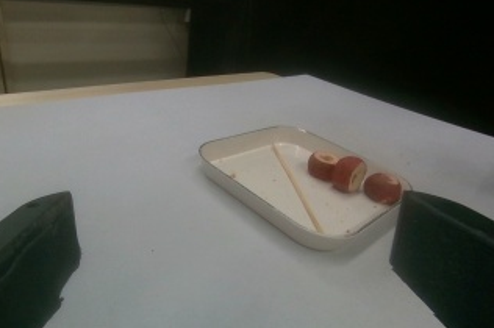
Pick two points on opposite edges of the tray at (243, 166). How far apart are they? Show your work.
Actual size ≈ 15.4 cm
Edges: (239, 134), (378, 235)
Size in pixels = √((378 - 239)² + (235 - 134)²) = 172 px
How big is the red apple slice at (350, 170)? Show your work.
Actual size ≈ 3.1 cm
Edges: (341, 189), (357, 157)
Size in pixels = √((357 - 341)² + (189 - 157)²) = 36 px
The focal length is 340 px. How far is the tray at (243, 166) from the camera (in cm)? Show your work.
Distance from the camera = focal length · actual size / size in pixels = 340 · 15.4 / 172 = 30.4 cm
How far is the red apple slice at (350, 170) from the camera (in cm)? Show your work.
Distance from the camera = focal length · actual size / size in pixels = 340 · 3.1 / 36 = 29.3 cm
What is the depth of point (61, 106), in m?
0.38
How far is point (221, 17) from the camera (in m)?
1.34
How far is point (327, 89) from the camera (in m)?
0.61
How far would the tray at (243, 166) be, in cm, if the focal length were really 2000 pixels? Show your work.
Distance from the camera = focal length · actual size / size in pixels = 2000 · 15.4 / 172 = 179.1 cm
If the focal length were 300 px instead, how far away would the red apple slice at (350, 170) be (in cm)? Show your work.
Distance from the camera = focal length · actual size / size in pixels = 300 · 3.1 / 36 = 25.8 cm
